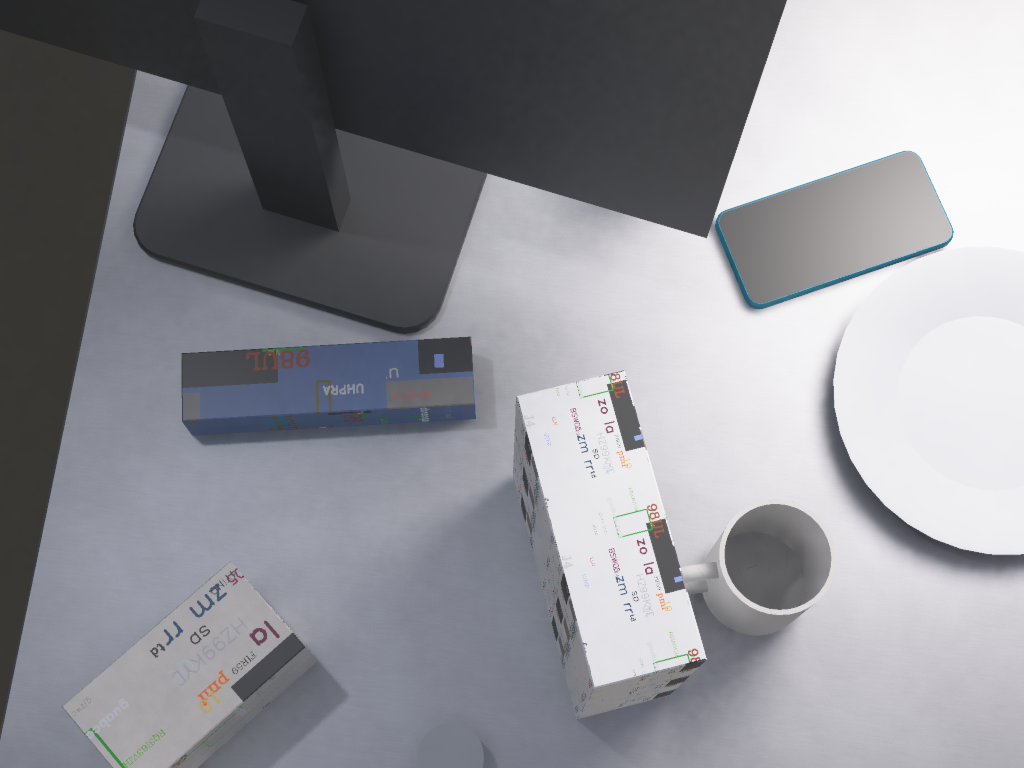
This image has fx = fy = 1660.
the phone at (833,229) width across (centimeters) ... 7.4
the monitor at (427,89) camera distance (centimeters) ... 93.9
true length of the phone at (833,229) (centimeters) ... 15.3
